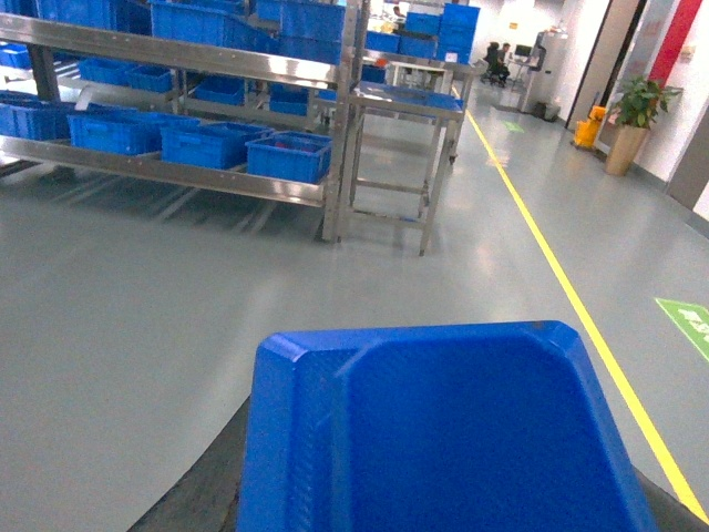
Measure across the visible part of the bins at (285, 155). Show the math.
True size ≈ 41.4 cm
Edges: (247, 151), (329, 160)
Apparent size = √((329 - 247)² + (160 - 151)²) = 82 px
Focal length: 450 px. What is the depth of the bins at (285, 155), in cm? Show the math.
Depth = focal length × true size / apparent size = 450 × 41.4 / 82 = 227.2 cm
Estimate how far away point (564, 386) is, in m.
0.063
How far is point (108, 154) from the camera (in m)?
2.126
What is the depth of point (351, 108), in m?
2.169
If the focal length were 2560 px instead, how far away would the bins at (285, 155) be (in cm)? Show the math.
Depth = focal length × true size / apparent size = 2560 × 41.4 / 82 = 1292.5 cm
